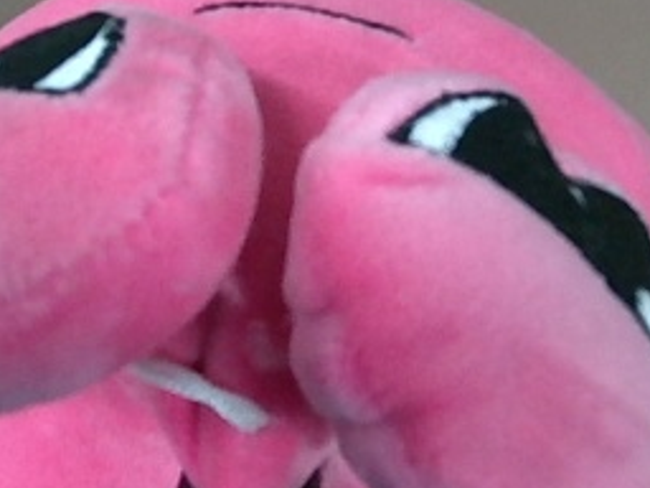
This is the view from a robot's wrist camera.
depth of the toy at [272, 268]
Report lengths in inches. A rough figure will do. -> 5
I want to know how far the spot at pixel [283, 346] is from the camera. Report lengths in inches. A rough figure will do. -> 5
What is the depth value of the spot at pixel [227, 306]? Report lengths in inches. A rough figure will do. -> 5
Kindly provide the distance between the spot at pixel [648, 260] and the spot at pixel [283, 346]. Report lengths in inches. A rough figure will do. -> 2
